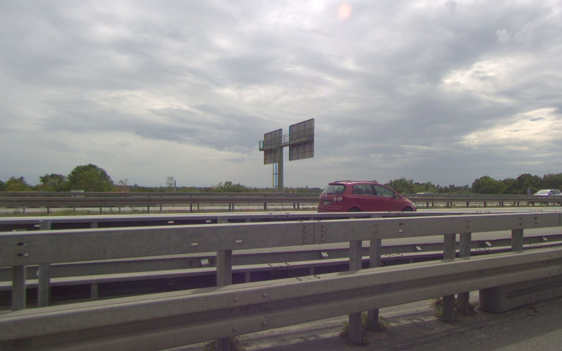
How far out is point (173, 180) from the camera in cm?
4458

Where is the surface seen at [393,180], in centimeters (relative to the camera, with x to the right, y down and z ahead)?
(2023, 83, 6888)

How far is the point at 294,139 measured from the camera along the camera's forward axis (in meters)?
45.5

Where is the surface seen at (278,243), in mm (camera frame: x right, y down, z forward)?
(-19, 517, 3069)

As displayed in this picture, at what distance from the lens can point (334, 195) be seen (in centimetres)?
1362

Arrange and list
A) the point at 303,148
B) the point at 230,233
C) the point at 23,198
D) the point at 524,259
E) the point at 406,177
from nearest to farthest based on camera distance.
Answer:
the point at 230,233 < the point at 524,259 < the point at 23,198 < the point at 303,148 < the point at 406,177

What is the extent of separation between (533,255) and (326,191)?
929 cm

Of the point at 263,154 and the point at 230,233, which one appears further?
the point at 263,154

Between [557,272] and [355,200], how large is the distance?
885 cm

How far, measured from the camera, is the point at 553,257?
481cm

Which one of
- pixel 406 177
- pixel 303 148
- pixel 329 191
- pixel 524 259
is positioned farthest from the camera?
pixel 406 177

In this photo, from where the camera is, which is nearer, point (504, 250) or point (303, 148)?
point (504, 250)

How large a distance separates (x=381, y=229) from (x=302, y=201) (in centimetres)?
939

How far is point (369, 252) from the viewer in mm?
3989

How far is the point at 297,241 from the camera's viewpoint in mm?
3147

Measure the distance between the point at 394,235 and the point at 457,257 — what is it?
2.42 feet

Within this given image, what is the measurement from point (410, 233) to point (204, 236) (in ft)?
6.82

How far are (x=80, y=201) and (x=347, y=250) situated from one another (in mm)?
16191

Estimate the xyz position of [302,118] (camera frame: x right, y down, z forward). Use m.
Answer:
(2.57, -6.48, 45.78)

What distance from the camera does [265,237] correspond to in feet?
9.98

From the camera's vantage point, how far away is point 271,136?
5353cm

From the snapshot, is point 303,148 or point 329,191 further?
point 303,148

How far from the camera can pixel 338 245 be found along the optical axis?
4159 mm
